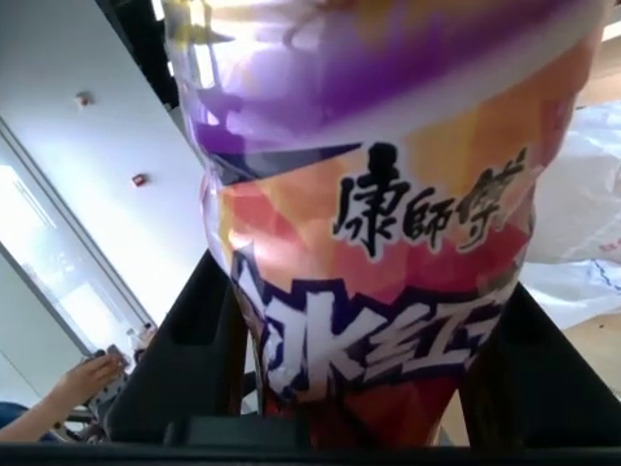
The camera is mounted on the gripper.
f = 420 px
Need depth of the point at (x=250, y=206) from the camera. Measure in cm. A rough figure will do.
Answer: Approx. 6 cm.
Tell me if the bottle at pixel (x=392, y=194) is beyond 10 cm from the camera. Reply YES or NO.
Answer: NO.
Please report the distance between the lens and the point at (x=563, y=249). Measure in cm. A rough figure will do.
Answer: Approx. 48 cm.
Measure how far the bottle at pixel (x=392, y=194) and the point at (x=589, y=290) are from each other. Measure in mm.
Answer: Approx. 391 mm.
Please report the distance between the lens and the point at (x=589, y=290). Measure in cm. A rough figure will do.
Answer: Approx. 37 cm.
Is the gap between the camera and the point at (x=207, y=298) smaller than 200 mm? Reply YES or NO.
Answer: YES.
